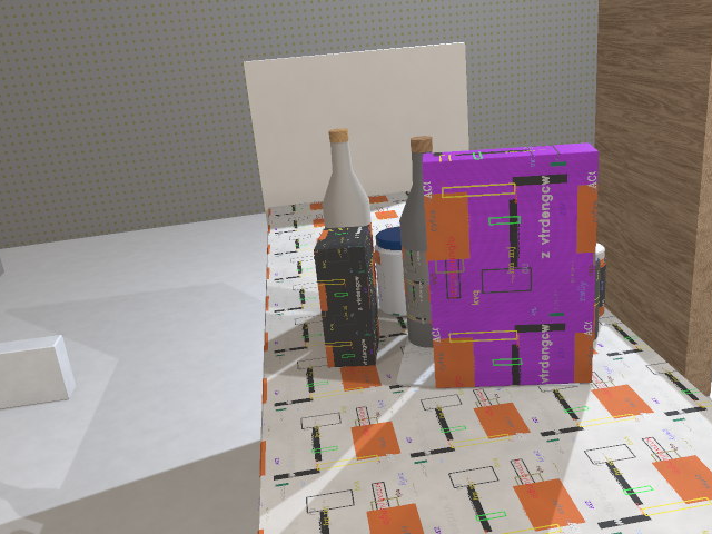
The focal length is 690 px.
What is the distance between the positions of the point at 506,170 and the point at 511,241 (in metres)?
0.087

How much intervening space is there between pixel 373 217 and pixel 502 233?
0.871 meters

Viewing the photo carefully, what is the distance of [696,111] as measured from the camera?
69.65 inches

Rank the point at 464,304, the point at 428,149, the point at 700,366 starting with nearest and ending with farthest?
1. the point at 464,304
2. the point at 428,149
3. the point at 700,366

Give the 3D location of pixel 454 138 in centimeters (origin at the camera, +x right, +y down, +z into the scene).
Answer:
(26.4, -34.5, 183.8)

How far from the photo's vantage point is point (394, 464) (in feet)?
2.502

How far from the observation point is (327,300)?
94.9cm

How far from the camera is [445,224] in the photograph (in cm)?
81.7

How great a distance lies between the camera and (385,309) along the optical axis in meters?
1.121

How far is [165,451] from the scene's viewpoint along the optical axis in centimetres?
206.9

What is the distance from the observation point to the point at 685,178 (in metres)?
1.860

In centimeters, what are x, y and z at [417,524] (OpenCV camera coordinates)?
(6.0, 25.1, 67.1)

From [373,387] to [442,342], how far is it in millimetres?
119

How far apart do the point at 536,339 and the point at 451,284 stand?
0.132 metres

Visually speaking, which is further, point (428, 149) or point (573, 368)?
point (428, 149)

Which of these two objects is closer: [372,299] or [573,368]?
[573,368]

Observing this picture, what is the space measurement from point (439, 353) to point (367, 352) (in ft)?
0.426

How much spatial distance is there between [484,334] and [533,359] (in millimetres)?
73

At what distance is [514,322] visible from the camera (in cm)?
85.3

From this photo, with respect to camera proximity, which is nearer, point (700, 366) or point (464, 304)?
point (464, 304)

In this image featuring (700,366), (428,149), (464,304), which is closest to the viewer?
(464,304)

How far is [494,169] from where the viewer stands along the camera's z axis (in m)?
0.787

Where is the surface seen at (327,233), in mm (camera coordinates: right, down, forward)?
(-40, -48, 987)
